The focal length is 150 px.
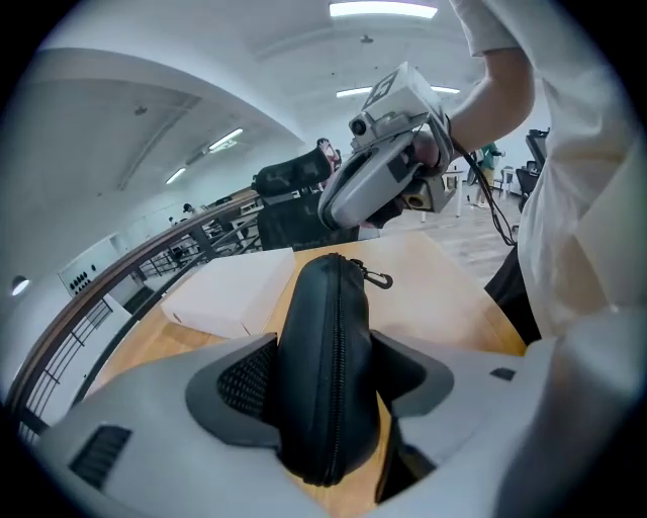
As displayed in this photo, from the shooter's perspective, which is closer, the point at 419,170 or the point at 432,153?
the point at 432,153

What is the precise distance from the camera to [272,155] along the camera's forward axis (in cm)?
388.5

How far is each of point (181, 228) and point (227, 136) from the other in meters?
4.301

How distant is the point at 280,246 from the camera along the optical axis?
71.9cm

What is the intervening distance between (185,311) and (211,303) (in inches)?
2.88

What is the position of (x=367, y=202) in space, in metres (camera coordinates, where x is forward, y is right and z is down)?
(0.107, 0.033, -0.041)

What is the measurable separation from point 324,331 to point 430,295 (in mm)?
231

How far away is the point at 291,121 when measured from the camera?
9.487 feet

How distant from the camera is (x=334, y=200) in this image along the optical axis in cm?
11.1

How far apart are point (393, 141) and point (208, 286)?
0.423m

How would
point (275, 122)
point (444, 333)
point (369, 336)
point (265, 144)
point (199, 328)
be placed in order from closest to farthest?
point (369, 336), point (444, 333), point (199, 328), point (275, 122), point (265, 144)

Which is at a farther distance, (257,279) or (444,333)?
(257,279)

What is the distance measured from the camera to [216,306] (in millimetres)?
242

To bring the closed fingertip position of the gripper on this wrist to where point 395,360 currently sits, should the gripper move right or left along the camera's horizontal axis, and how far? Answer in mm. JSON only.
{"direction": "right", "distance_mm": 34}

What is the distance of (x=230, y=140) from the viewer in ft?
10.847

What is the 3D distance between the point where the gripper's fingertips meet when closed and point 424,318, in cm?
17.4

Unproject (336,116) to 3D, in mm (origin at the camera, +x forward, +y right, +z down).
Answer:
(3325, 368, -3923)

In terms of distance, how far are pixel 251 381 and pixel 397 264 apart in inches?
13.31

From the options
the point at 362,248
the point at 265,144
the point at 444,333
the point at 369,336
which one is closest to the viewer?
the point at 369,336

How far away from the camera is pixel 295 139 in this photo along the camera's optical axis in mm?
3412

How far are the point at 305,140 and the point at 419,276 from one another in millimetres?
4962

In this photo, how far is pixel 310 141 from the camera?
377.9 cm

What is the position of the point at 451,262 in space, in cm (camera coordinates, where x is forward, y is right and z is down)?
(28.4, 28.6, 0.8)

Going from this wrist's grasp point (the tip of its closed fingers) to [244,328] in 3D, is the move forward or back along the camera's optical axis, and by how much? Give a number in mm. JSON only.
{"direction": "forward", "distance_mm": 97}

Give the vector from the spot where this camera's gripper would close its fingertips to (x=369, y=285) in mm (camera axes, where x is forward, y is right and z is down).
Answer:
(182, 84, -1)

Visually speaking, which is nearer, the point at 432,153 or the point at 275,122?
the point at 432,153

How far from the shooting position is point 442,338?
163mm
